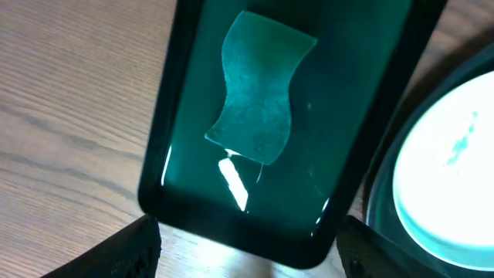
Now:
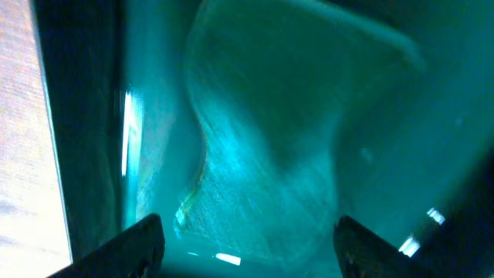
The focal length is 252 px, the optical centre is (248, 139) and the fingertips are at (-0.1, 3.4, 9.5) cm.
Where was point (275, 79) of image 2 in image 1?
[259, 52]
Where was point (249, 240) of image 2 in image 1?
[244, 142]
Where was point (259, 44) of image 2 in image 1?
[253, 37]
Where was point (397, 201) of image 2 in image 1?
[329, 137]
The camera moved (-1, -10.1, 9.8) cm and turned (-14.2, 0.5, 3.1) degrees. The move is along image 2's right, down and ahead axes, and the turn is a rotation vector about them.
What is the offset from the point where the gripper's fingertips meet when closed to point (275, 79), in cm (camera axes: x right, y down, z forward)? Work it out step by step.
Match in image 1: (259, 52)
Lens distortion: small
Without the rotation = (259, 52) rotated by (14.2, -0.5, -3.1) degrees = (251, -27)
Disparity in y = -27 - 79 = -106 px
Pixels from centre = -27 - 139 = -166 px
Depth = (focal length · move down - pixels from centre · move ahead) / disparity = (252 · (-10.1) - (-166) · 9.8) / (-106) = (-2545.2 - (-1626.8)) / (-106) = -918.4 / (-106) = 8.7 cm
Right of the camera = (x - centre x) · depth / focal length = (275 - 248) · 8.7 / 252 = 0.9 cm
Down from the camera = (y - centre y) · depth / focal length = (79 - 139) · 8.7 / 252 = -2.1 cm
From the fingertips = (right, down, depth) - fingertips = (0.9, -2.1, 8.7) - (-0.1, 3.4, 9.5) = (1.0, -5.5, -0.8) cm
Is that point where the fingertips would close? no
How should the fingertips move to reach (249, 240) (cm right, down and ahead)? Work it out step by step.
Match in image 1: (244, 142)
Lens distortion: small
Without the rotation = (244, 142) rotated by (14.2, -0.5, -3.1) degrees = (240, 79)
Disparity in y = 79 - 240 = -161 px
Pixels from centre = 79 - 139 = -60 px
Depth = (focal length · move down - pixels from centre · move ahead) / disparity = (252 · (-10.1) - (-60) · 9.8) / (-161) = (-2545.2 - (-588)) / (-161) = -1957.2 / (-161) = 12.2 cm
Right of the camera = (x - centre x) · depth / focal length = (249 - 248) · 12.2 / 252 = 0.0 cm
Down from the camera = (y - centre y) · depth / focal length = (240 - 139) · 12.2 / 252 = 4.9 cm
From the fingertips = (right, down, depth) - fingertips = (0.0, 4.9, 12.2) - (-0.1, 3.4, 9.5) = (0.1, 1.5, 2.7) cm
Is that point where the fingertips would close? no
